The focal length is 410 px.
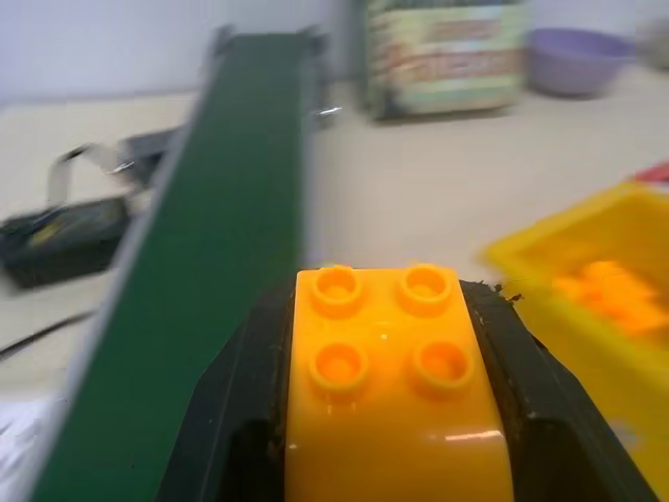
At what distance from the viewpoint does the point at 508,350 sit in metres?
0.07

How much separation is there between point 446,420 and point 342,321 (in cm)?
2.3

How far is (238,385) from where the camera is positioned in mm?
62

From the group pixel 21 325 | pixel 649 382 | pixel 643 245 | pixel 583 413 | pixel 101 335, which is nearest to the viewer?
pixel 583 413

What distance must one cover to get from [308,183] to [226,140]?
0.08m

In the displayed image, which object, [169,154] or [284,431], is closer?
[284,431]

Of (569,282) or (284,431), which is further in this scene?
(569,282)

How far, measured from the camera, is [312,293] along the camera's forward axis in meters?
0.08

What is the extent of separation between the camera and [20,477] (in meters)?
0.12

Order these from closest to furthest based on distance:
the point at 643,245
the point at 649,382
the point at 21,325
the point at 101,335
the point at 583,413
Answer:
1. the point at 583,413
2. the point at 649,382
3. the point at 101,335
4. the point at 643,245
5. the point at 21,325

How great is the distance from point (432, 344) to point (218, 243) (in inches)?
6.23

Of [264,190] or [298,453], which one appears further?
[264,190]

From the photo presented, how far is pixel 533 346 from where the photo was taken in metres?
0.07

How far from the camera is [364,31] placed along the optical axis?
1.406 ft

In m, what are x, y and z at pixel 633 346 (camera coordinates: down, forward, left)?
(0.033, 0.143, -0.105)

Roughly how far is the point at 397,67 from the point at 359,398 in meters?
0.43

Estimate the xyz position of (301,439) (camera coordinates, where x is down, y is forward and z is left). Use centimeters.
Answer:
(2.8, 6.0, 0.5)

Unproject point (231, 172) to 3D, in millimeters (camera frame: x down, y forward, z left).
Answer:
(-49, 255, 63)

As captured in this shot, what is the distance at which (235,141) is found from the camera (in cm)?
28.4

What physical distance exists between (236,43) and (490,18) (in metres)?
0.28

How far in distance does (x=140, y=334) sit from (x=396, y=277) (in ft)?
0.41

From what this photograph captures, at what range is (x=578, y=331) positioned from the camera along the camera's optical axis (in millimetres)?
153

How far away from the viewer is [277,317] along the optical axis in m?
0.08
